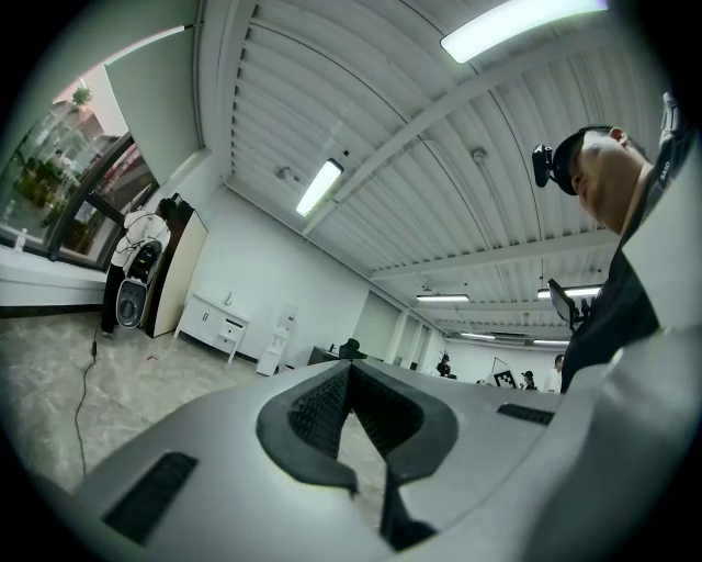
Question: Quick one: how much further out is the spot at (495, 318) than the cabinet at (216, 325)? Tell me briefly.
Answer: The spot at (495, 318) sits deeper in the scene than the cabinet at (216, 325), by 1.75 m.

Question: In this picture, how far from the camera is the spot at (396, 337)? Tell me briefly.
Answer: The spot at (396, 337) is at a depth of 5.02 m.

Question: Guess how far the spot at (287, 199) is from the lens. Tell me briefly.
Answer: The z-distance from the camera to the spot at (287, 199) is 2.87 m.

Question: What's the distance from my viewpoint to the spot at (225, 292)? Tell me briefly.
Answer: The spot at (225, 292) appears at a camera distance of 2.68 m.

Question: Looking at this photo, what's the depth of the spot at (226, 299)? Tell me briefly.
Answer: The spot at (226, 299) sits 2.67 m from the camera.

